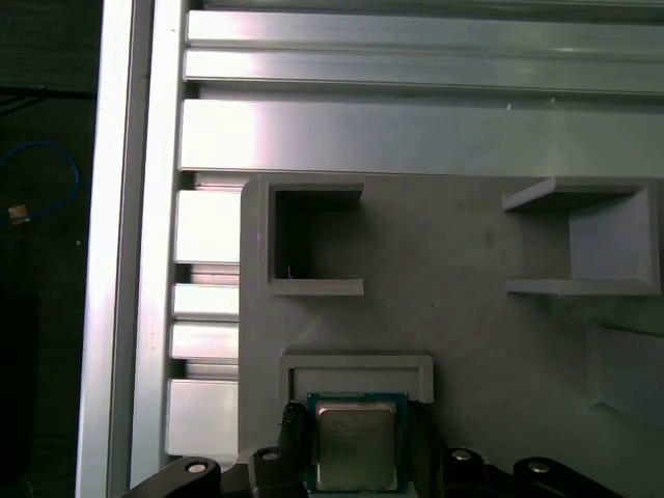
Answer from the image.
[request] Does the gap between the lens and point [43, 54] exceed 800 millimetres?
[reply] Yes.
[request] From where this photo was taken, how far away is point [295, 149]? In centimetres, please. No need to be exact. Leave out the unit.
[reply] 18
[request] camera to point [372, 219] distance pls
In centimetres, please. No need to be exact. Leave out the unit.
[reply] 17
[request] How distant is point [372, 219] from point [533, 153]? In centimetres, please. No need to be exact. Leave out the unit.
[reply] 8
